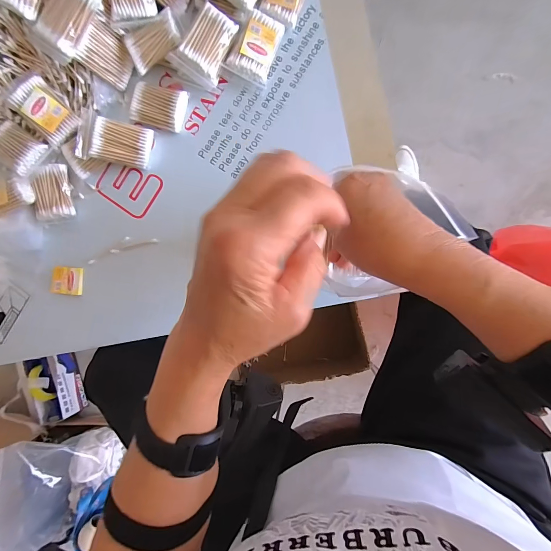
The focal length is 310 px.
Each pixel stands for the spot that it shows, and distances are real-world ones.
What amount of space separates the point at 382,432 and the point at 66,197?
0.553 metres

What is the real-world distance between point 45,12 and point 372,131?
0.420m

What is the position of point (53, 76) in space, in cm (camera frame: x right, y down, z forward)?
(-30.8, -27.5, 42.1)

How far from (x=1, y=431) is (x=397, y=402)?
4.145 ft

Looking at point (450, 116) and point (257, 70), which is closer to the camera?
point (257, 70)

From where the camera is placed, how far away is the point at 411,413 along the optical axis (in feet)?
1.245

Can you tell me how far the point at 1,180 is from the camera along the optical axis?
1.383 feet

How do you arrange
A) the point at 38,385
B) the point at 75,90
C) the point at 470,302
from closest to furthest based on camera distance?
the point at 470,302 → the point at 75,90 → the point at 38,385

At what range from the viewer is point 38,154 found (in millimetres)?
422

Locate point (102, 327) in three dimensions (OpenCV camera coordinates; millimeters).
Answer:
(-272, 81, 473)

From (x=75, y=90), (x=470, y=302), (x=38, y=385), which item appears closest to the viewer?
(x=470, y=302)

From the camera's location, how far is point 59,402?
0.840 meters

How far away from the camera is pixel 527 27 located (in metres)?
0.861

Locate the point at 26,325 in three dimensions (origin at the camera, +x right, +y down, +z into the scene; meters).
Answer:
(-0.388, 0.078, 0.467)

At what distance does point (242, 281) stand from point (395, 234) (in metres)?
0.122

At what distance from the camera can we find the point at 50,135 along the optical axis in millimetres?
419

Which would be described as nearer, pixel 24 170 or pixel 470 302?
pixel 470 302

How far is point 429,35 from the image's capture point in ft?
2.840

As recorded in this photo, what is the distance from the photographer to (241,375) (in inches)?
32.97

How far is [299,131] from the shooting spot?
1.441 feet

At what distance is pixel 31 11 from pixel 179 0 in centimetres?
17.8

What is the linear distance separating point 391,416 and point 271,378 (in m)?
0.488

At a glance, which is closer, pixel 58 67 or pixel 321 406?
pixel 58 67
